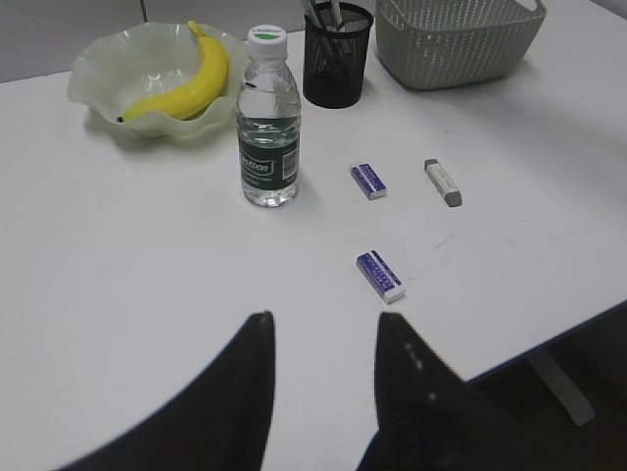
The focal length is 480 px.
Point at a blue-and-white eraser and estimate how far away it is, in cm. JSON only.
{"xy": [386, 284], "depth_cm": 41.9}
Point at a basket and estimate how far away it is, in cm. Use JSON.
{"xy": [436, 44], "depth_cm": 58.3}
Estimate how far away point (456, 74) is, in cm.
62.8
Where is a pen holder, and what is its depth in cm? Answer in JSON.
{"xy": [336, 53], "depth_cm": 55.9}
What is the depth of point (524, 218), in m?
0.497
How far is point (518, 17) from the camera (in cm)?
68.3
